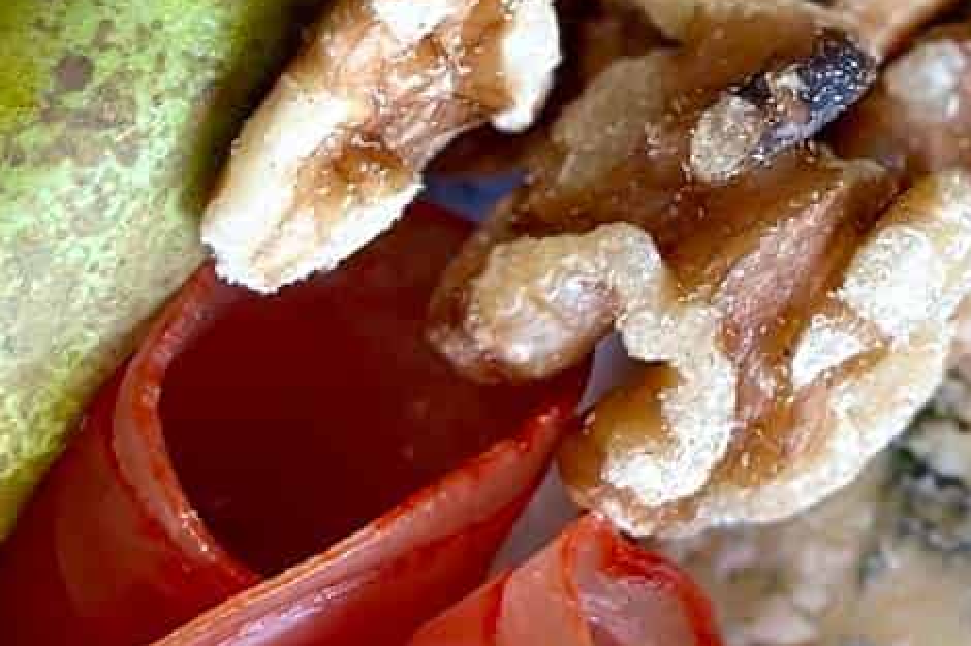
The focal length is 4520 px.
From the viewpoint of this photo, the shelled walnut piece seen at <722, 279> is 25 cm away.
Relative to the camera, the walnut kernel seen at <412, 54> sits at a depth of 25 cm.
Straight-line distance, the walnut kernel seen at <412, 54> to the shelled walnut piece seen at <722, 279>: 2 cm.
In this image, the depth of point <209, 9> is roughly 25 cm.
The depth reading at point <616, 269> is 25 cm.
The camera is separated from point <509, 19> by 25 cm.
